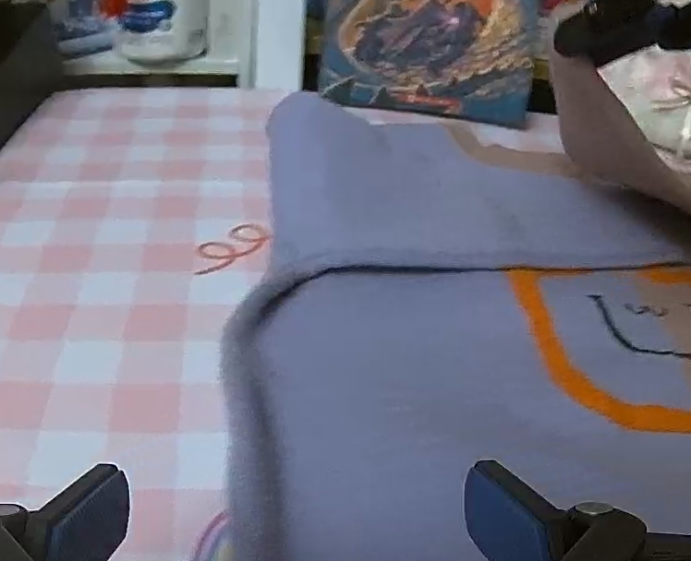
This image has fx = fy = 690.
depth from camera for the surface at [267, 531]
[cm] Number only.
19.7

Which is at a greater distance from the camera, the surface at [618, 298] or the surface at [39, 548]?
surface at [618, 298]

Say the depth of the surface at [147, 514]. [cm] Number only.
20.7

